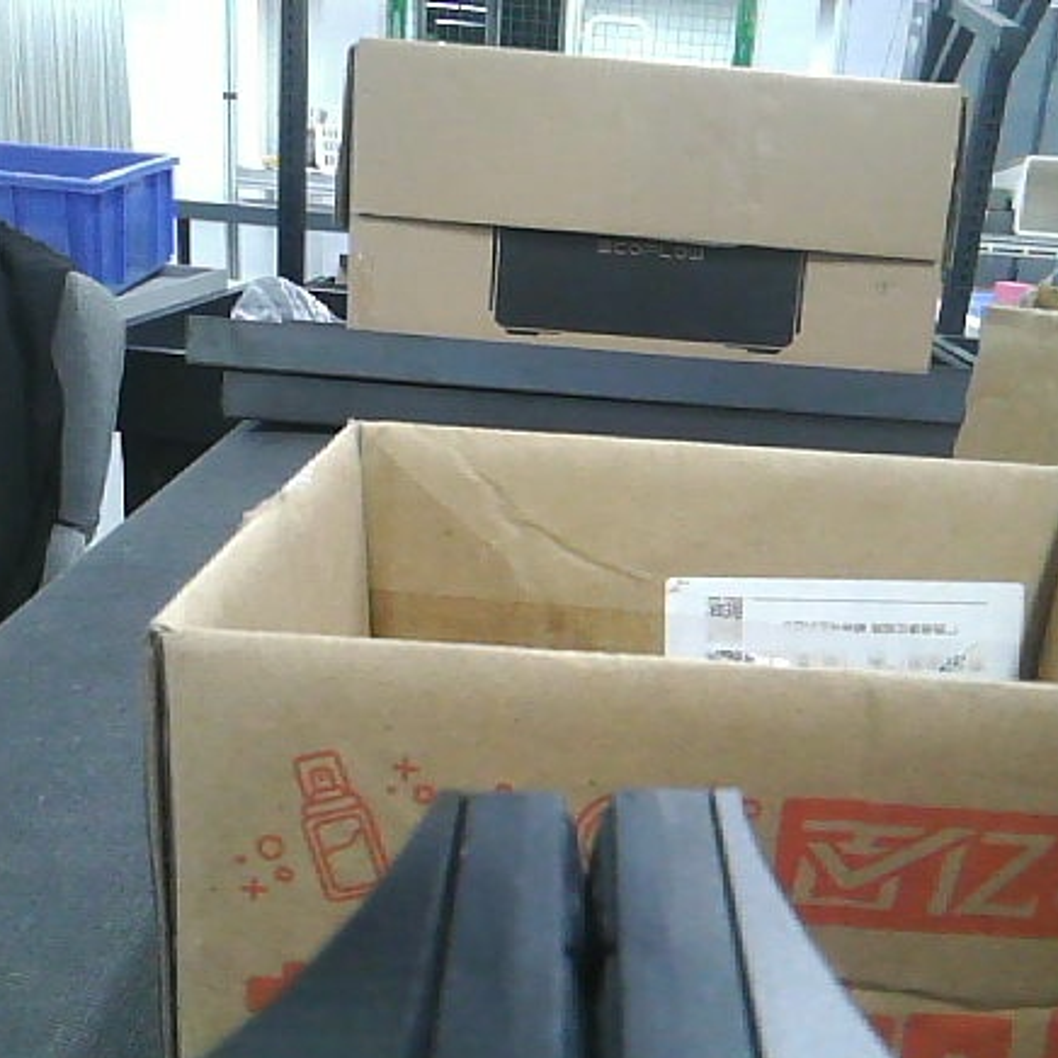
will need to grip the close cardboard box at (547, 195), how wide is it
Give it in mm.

Around 212 millimetres.

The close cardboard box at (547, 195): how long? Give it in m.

Around 0.467 metres.

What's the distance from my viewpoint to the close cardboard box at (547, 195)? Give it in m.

Around 0.938 metres.

